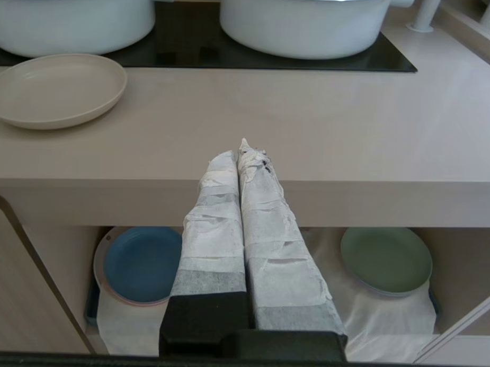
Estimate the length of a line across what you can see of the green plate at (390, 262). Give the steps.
Actual size ≈ 19.0 cm
Edges: (342, 262), (433, 262)
Size in pixels = 433 - 342 = 91 px
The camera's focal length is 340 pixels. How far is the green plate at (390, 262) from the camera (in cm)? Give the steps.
Distance = focal length * actual size / size in pixels = 340 * 19.0 / 91 = 71.0 cm
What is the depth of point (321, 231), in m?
0.832
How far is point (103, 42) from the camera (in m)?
0.571
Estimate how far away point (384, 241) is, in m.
0.803
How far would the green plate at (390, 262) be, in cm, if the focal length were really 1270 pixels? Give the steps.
Distance = focal length * actual size / size in pixels = 1270 * 19.0 / 91 = 265.2 cm
